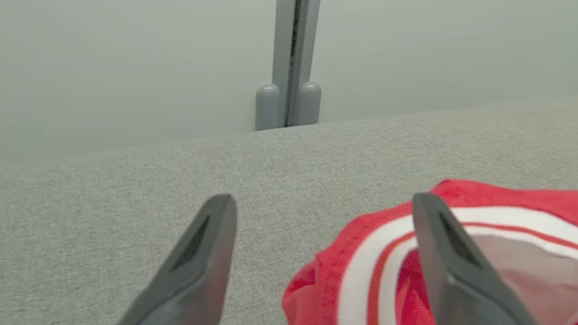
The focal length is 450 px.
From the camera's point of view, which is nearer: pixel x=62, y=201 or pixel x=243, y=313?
pixel x=243, y=313
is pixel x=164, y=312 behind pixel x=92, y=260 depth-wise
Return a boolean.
false
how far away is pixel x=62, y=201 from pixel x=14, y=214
27 mm
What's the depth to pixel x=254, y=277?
249 mm
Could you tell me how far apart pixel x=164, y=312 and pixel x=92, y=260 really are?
208 mm
